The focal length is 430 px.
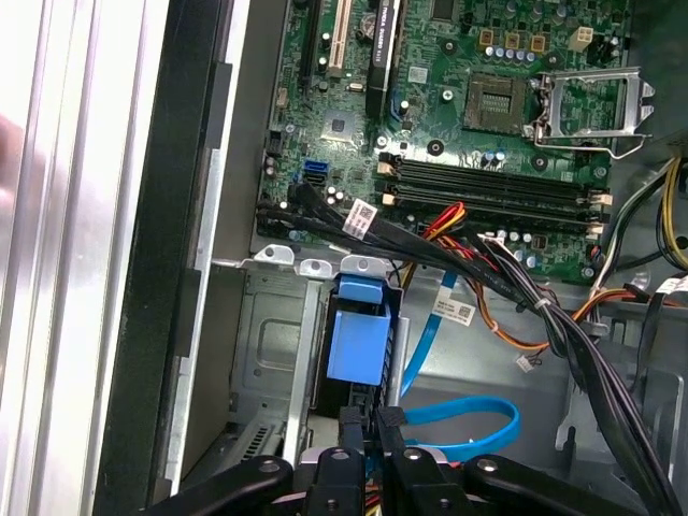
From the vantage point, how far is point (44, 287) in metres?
0.328

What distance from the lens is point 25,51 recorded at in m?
0.332

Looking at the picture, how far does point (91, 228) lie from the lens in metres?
0.328

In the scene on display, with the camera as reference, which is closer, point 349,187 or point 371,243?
point 371,243

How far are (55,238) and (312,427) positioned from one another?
0.278 metres

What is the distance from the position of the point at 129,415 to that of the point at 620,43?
1.254 feet

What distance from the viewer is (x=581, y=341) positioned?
228 millimetres

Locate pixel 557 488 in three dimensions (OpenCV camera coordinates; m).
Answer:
(0.051, 0.053, 0.099)

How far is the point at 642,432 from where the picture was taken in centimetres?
20.1

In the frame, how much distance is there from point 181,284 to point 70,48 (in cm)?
29.6

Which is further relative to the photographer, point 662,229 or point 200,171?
point 662,229

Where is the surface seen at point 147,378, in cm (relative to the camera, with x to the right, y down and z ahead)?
(-6.7, 4.0, 14.7)

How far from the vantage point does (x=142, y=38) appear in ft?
1.082

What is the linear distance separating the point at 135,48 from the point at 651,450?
0.418 metres

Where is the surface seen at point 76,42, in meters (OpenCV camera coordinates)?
(-0.207, -0.173, 0.330)

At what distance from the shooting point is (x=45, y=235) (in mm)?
329

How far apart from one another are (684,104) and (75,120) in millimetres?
418

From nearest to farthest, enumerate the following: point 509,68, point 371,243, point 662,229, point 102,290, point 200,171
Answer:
point 200,171
point 371,243
point 662,229
point 509,68
point 102,290

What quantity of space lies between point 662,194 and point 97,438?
1.500 feet

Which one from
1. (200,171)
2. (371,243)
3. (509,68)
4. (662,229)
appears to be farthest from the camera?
(509,68)

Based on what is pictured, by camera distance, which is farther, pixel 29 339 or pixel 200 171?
pixel 29 339

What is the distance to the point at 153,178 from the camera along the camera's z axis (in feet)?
0.486

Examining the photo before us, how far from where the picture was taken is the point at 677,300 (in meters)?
0.224
